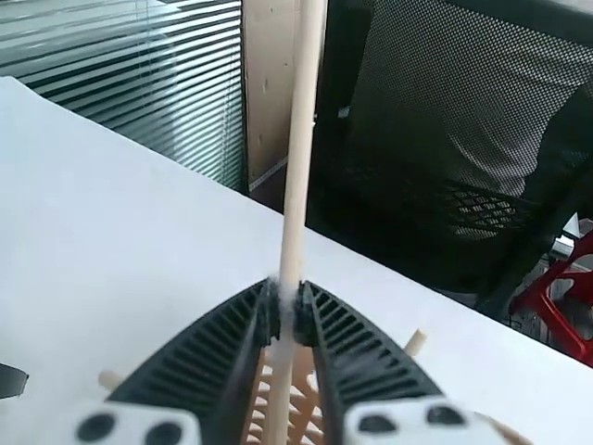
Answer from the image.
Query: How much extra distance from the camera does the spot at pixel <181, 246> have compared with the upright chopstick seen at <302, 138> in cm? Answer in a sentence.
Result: The depth of the spot at pixel <181, 246> exceeds that of the upright chopstick seen at <302, 138> by 29.1 centimetres.
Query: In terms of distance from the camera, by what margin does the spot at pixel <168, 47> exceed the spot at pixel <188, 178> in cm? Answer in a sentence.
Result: Compared with the spot at pixel <188, 178>, the spot at pixel <168, 47> is farther from the lens by 46.1 centimetres.
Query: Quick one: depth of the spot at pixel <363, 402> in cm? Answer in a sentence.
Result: The distance between the camera and the spot at pixel <363, 402> comes out to 8.3 centimetres.
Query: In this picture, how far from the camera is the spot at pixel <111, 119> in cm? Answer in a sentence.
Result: The spot at pixel <111, 119> sits 92.9 centimetres from the camera.
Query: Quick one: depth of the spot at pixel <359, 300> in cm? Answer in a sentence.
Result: The photo places the spot at pixel <359, 300> at a depth of 39.5 centimetres.
